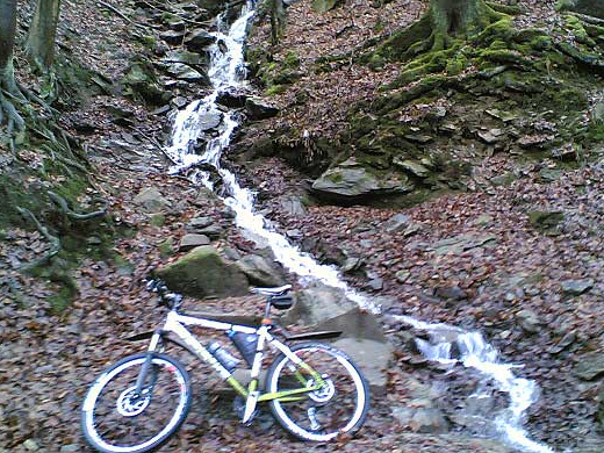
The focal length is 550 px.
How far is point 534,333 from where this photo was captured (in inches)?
278

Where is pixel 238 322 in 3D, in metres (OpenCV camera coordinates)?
(-0.71, 1.07, 6.26)

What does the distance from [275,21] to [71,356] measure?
1418 cm

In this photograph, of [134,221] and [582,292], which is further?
[134,221]

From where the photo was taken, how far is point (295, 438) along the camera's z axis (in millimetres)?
4916

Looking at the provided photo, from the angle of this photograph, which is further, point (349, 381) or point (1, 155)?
point (1, 155)

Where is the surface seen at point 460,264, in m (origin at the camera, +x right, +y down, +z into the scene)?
(2.50, 0.59, 8.65)

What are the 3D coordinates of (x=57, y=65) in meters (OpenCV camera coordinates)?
(-5.59, -3.68, 12.74)

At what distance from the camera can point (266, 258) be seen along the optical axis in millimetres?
9335

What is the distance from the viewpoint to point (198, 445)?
4.91 metres

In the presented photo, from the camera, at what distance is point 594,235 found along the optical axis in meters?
8.21

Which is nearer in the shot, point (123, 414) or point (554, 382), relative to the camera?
point (123, 414)

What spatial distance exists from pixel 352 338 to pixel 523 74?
7.26 m

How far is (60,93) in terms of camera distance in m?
12.2

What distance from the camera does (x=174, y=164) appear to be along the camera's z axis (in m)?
12.4

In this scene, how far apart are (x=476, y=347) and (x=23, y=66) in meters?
10.4

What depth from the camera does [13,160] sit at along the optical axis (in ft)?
27.1

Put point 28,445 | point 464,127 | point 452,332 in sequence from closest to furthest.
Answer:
point 28,445
point 452,332
point 464,127

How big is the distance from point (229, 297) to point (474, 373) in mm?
3512

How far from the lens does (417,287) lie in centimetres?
860

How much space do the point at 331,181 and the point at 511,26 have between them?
543 centimetres

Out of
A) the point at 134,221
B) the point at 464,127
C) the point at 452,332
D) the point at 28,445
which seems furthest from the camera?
the point at 464,127

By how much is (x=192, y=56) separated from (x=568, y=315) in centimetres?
1422
